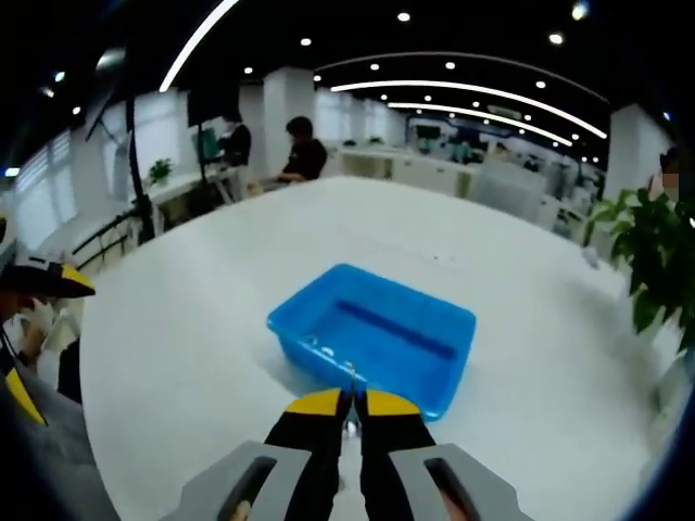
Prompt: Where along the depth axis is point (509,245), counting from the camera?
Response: About 475 millimetres

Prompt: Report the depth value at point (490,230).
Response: About 543 millimetres

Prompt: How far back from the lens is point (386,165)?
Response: About 3377 millimetres

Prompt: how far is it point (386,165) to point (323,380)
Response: About 3735 millimetres

